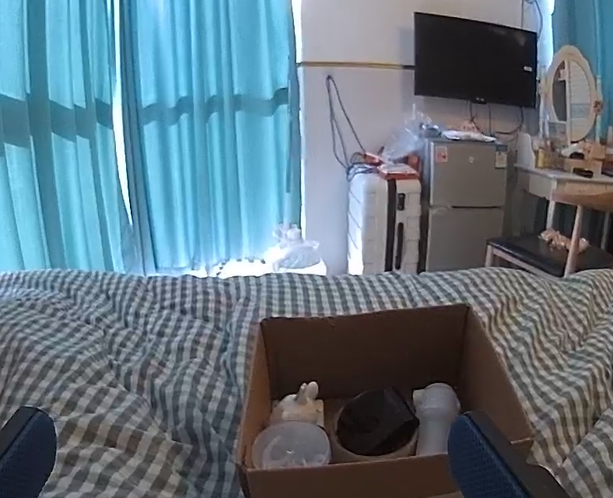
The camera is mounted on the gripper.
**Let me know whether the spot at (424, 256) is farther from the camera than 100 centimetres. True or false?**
True.

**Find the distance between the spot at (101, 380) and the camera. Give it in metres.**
0.459 metres.

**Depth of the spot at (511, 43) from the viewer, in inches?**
87.5 inches.

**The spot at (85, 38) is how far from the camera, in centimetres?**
166.9 centimetres.

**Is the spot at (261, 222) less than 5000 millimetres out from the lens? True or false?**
True.

